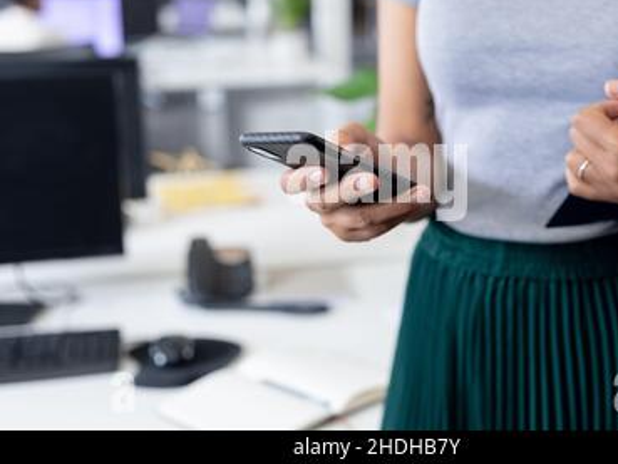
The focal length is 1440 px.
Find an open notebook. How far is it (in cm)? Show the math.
Location: (278, 394)
Opposite edges: (161, 409), (386, 379)
Span in pixels = sqrt((386 - 161)**2 + (409 - 379)**2) = 227 px
True span ~ 37.4 cm
Distance from the camera = focal length * true span / span in pixels = 1440 * 37.4 / 227 = 237.3 cm
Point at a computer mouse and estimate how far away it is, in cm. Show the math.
Location: (171, 352)
Opposite edges: (149, 355), (195, 347)
Span in pixels = sqrt((195 - 149)**2 + (355 - 347)**2) = 47 px
True span ~ 8.1 cm
Distance from the camera = focal length * true span / span in pixels = 1440 * 8.1 / 47 = 248.2 cm
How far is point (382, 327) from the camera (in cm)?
275.9
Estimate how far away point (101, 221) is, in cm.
282.5
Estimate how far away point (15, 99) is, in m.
2.73
